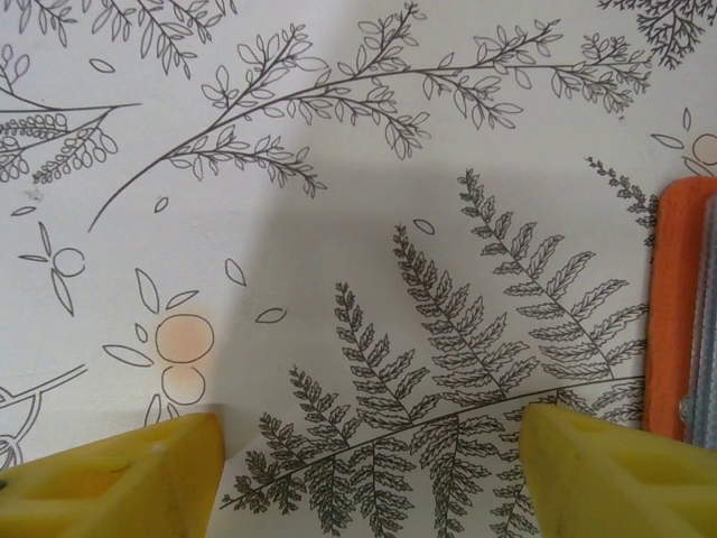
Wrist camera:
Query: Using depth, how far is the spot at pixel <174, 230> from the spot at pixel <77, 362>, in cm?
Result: Approx. 3.6 cm.
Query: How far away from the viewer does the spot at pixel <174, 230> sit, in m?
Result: Approx. 0.096 m.
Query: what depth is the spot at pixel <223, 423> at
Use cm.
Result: Approx. 9.5 cm.
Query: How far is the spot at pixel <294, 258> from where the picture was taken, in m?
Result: Approx. 0.096 m.
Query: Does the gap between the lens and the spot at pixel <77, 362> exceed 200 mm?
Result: No.
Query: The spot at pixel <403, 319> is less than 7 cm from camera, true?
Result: No.
